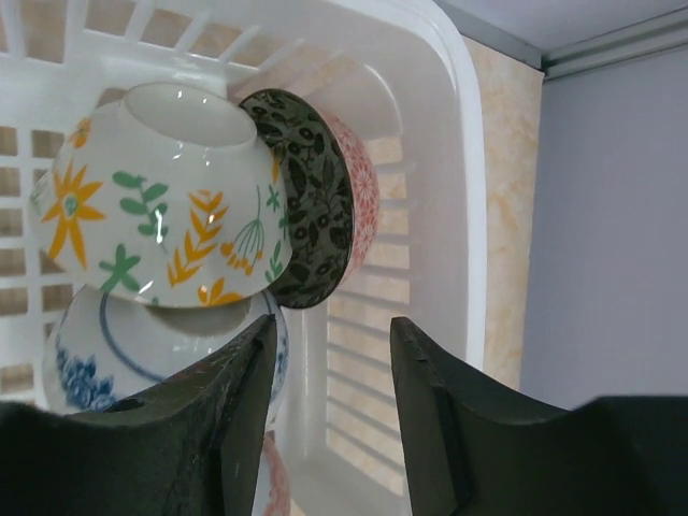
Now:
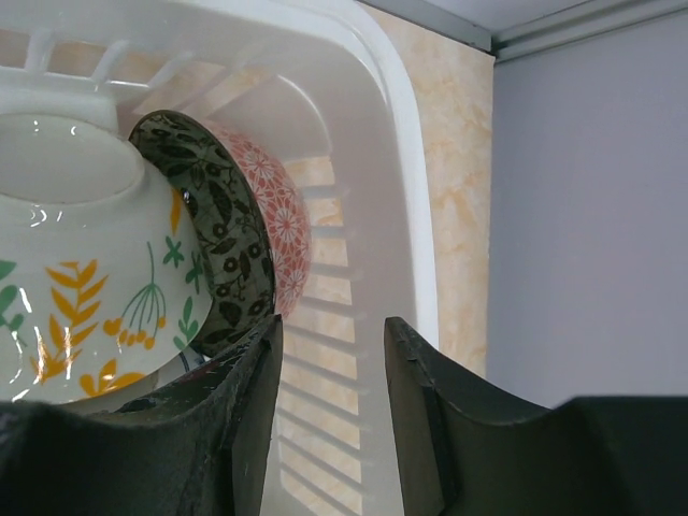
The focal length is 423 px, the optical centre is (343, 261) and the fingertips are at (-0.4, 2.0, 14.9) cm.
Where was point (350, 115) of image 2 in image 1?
[422, 100]
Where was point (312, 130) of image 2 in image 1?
[386, 114]
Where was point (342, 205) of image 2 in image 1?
[407, 180]
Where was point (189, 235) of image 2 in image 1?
[282, 191]
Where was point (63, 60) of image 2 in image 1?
[202, 43]
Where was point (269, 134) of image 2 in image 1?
[350, 116]
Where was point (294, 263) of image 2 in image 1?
[368, 219]
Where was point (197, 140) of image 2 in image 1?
[286, 119]
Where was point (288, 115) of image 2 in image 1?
[367, 100]
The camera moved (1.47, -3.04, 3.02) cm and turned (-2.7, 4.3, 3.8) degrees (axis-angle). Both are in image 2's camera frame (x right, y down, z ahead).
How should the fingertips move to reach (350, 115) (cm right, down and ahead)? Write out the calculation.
Same point in image 1: (422, 100)
Lens distortion: small
With the camera's turn undone = (422, 100) rotated by (2.7, -4.3, -3.8) degrees = (379, 75)
Parallax in y = 75 − 115 = -40 px
Pixels from centre = 75 − 261 = -186 px
Depth = (focal length × move down − pixels from centre × move ahead) ÷ parallax = (423 × (-3.04) − (-186) × 3.02) ÷ (-40) = (-1285.92 − (-561.72)) ÷ (-40) = -724.2 ÷ (-40) = 18.1 cm
Right of the camera = (x − centre x) × depth ÷ focal length = (350 − 343) × 18.1 ÷ 423 = 0.3 cm
Down from the camera = (y − centre y) × depth ÷ focal length = (115 − 261) × 18.1 ÷ 423 = -6.2 cm
From the fingertips = (right, down, depth) − fingertips = (0.3, -6.2, 18.1) − (-0.4, 2.0, 14.9) = (0.7, -8.2, 3.2) cm
Between the fingers? no
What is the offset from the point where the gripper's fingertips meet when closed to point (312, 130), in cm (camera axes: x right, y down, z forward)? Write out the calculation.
Same point in image 1: (386, 114)
Lens distortion: small
With the camera's turn undone = (386, 114) rotated by (2.7, -4.3, -3.8) degrees = (344, 90)
Parallax in y = 90 − 130 = -40 px
Pixels from centre = 90 − 261 = -171 px
Depth = (focal length × move down − pixels from centre × move ahead) ÷ parallax = (423 × (-3.04) − (-171) × 3.02) ÷ (-40) = (-1285.92 − (-516.42)) ÷ (-40) = -769.5 ÷ (-40) = 19.2 cm
Right of the camera = (x − centre x) × depth ÷ focal length = (312 − 343) × 19.2 ÷ 423 = -1.4 cm
Down from the camera = (y − centre y) × depth ÷ focal length = (130 − 261) × 19.2 ÷ 423 = -5.9 cm
From the fingertips = (right, down, depth) − fingertips = (-1.4, -5.9, 19.2) − (-0.4, 2.0, 14.9) = (-1.0, -7.9, 4.3) cm
Between the fingers? no
